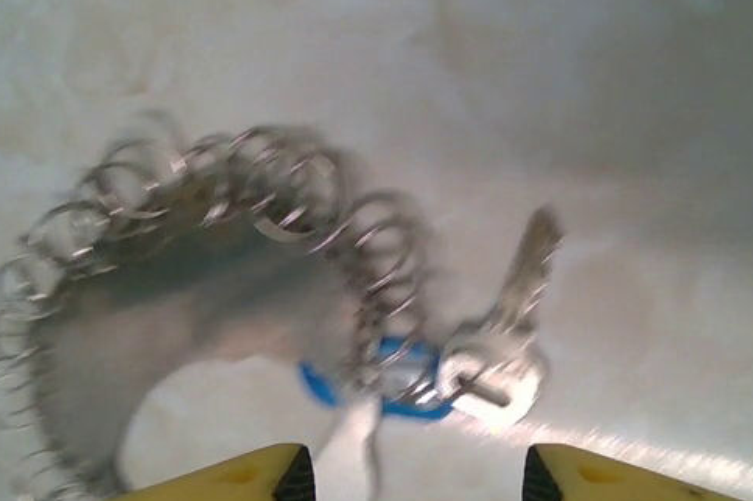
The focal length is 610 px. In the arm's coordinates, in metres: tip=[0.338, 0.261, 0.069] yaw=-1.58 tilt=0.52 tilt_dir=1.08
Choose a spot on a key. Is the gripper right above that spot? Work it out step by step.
Key: pixel (493, 364)
Spot straight below the gripper: (531, 343)
Offset right in the image: about -0.009 m
Offset up in the image: about -0.007 m
Image right, in the arm's axes = (cos(yaw), sin(yaw)) = (cos(-1.58), sin(-1.58)) = (-0.009, -1.000)
Image up, in the arm's axes = (-sin(yaw), cos(yaw)) = (1.000, -0.009)
Move = offset right * image right + offset up * image up = -0.009 * (-0.009, -1.000) + (-0.007) * (1.000, -0.009) = (-0.007, 0.009) m
New position = tip + move = (0.338, 0.261) + (-0.007, 0.009) = (0.331, 0.270) m
Length of the move = sqrt((-0.007)^2 + 0.009^2) = 0.011 m
Lined up (within 0.02 m)? 0.011 < 0.02, so yes
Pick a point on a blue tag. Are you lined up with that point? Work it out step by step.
Blue tag: pixel (319, 388)
Spot straight below the gripper: (531, 343)
Offset right in the image: about -0.062 m
Offset up in the image: about -0.025 m
Image right, in the arm's axes = (cos(yaw), sin(yaw)) = (cos(-1.58), sin(-1.58)) = (-0.009, -1.000)
Image up, in the arm's axes = (-sin(yaw), cos(yaw)) = (1.000, -0.009)
Move = offset right * image right + offset up * image up = -0.062 * (-0.009, -1.000) + (-0.025) * (1.000, -0.009) = (-0.024, 0.062) m
New position = tip + move = (0.338, 0.261) + (-0.024, 0.062) = (0.314, 0.323) m
Length of the move = sqrt((-0.024)^2 + 0.062^2) = 0.066 m
Lined up (within 0.02 m)? 0.066 >= 0.02, so no
